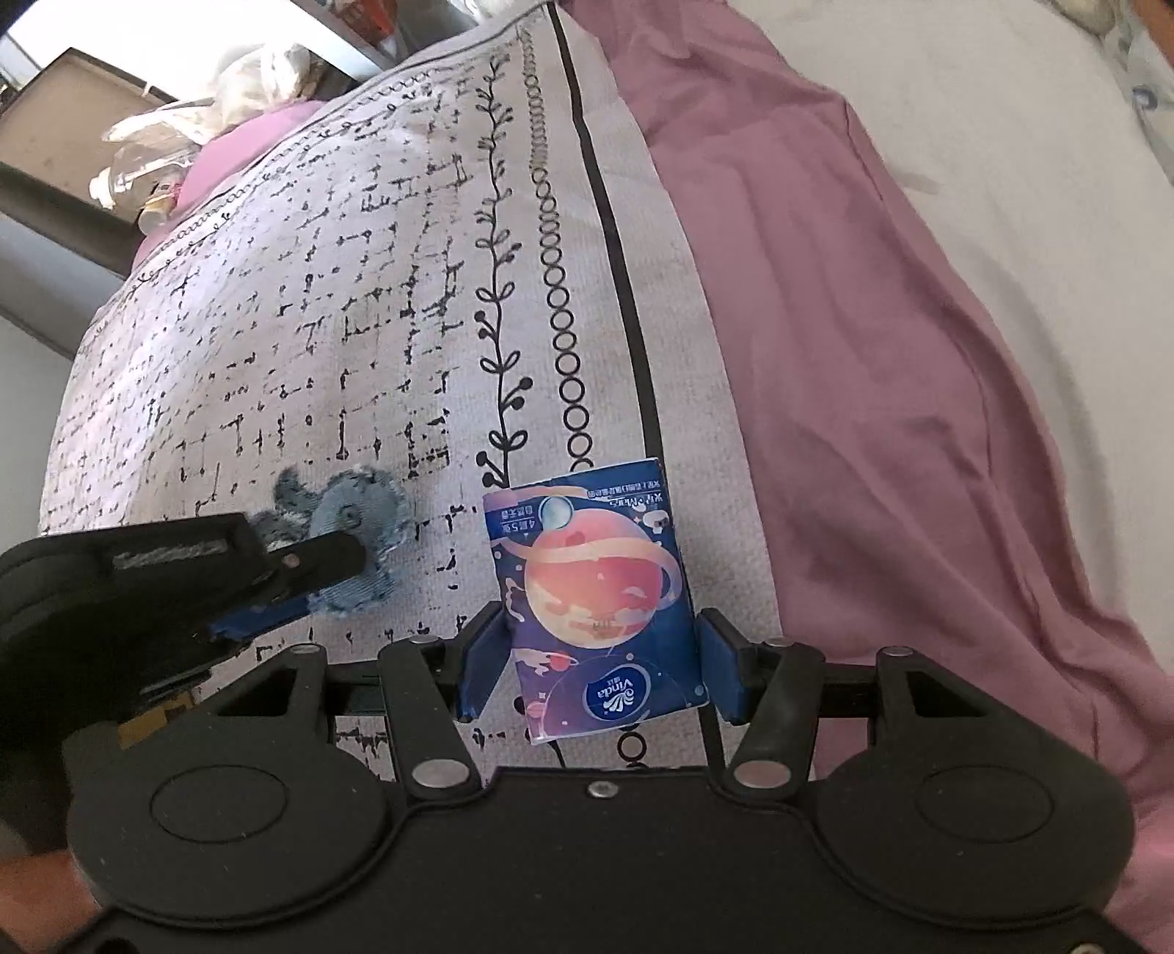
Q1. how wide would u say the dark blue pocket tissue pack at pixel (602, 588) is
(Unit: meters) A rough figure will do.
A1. 0.04m

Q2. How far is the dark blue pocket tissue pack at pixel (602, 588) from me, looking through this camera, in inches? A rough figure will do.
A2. 5in

